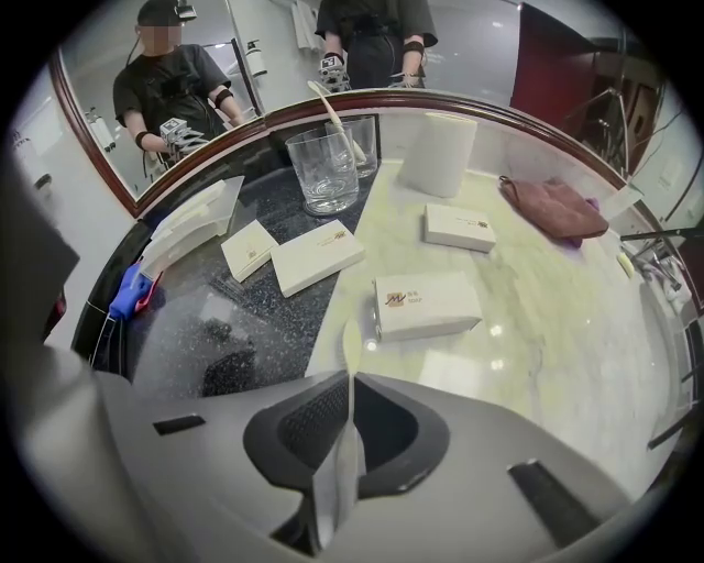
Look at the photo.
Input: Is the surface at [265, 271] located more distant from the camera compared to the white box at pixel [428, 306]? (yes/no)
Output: yes
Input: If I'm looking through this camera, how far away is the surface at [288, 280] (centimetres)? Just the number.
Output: 14
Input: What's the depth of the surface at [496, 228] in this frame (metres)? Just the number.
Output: 0.16
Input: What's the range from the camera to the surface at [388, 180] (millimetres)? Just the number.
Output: 239
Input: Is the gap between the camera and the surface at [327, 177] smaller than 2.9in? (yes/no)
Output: no
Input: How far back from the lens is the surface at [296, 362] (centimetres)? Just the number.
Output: 12
